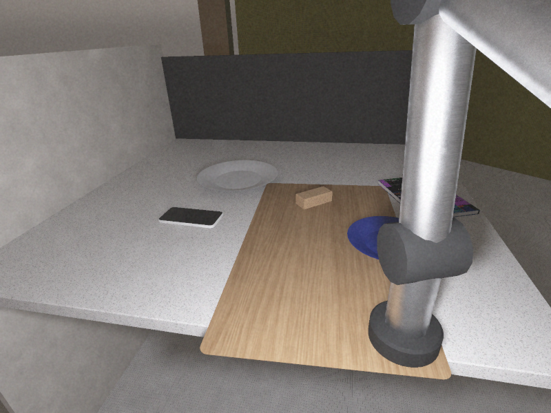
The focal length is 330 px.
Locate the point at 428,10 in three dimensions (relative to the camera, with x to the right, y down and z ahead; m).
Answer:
(0.142, -0.182, 0.305)

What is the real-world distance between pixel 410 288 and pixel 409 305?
0.094ft

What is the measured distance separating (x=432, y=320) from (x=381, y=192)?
0.516m

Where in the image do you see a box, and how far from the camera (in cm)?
(313, 197), 87.6 cm

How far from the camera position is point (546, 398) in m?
1.115

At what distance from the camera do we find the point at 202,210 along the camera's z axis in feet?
2.879

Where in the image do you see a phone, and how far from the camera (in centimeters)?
(191, 217), 84.3 centimeters

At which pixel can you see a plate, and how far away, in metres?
(237, 175), 1.092 metres

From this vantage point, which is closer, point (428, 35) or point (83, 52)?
point (428, 35)

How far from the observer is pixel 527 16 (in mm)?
225

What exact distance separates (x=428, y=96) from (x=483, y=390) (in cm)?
124.7

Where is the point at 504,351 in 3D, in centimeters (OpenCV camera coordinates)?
(33.3, 21.1, 47.8)

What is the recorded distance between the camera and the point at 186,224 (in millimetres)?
821

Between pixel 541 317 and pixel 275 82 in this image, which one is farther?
pixel 275 82

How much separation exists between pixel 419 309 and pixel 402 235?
4.63 inches

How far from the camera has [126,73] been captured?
3.813 ft

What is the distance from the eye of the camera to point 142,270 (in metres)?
0.674

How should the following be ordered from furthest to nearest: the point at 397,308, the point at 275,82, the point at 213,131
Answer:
the point at 213,131
the point at 275,82
the point at 397,308

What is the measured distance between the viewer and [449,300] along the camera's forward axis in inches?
22.44

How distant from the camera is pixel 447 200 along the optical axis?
1.219 feet
